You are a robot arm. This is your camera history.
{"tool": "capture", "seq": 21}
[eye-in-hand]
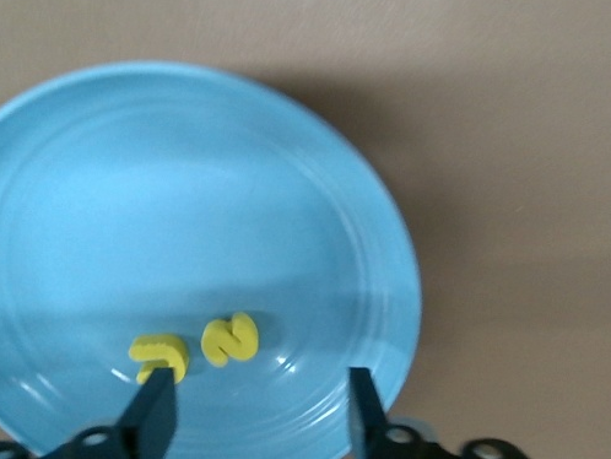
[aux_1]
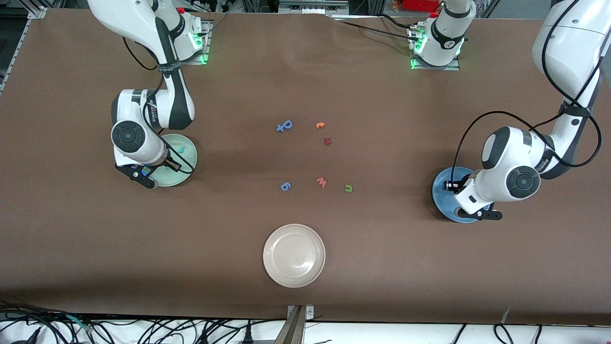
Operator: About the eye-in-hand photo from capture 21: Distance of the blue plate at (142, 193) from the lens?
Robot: Its depth is about 0.187m.
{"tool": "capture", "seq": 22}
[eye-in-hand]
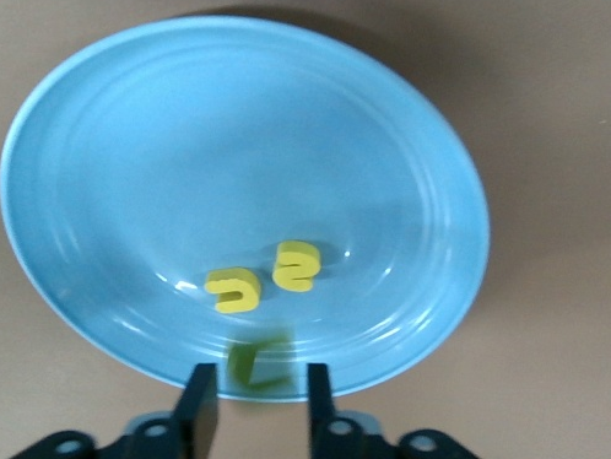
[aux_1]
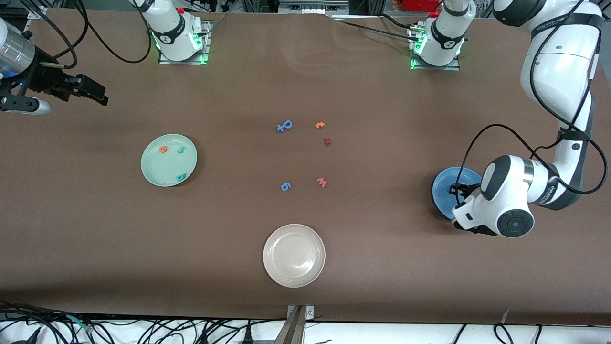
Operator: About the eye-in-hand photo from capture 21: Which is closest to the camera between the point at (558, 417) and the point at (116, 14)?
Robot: The point at (116, 14) is nearer the lens.
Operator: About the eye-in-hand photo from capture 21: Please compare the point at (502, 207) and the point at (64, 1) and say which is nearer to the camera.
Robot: The point at (64, 1) is closer to the camera.
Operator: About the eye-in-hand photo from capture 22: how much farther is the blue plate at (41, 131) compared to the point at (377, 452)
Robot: Around 0.051m, I think.
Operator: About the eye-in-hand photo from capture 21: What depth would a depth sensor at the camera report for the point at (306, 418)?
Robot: It's roughly 0.216m from the lens.
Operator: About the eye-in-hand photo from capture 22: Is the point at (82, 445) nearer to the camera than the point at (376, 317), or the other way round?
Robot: It's the point at (82, 445).
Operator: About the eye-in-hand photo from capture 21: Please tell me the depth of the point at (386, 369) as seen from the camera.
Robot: Approximately 0.198m.
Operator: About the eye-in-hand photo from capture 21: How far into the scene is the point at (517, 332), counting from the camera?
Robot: Looks like 0.219m.
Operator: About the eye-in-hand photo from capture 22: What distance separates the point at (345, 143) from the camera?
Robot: The depth is 0.177m.
